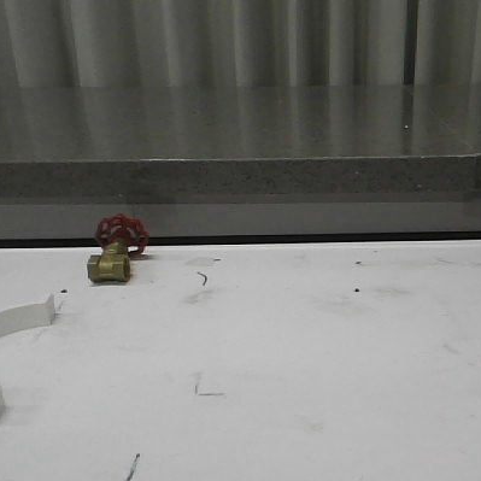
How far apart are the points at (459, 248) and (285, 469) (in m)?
0.37
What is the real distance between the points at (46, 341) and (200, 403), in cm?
16.4
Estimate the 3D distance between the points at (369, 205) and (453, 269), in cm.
12.7
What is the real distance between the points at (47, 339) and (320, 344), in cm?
21.9
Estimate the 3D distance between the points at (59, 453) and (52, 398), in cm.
6.3
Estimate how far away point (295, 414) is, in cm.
38.3
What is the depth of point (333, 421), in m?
0.38
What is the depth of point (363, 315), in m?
0.51
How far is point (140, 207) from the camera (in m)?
0.65
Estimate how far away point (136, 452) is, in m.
0.35
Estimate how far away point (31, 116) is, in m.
1.24
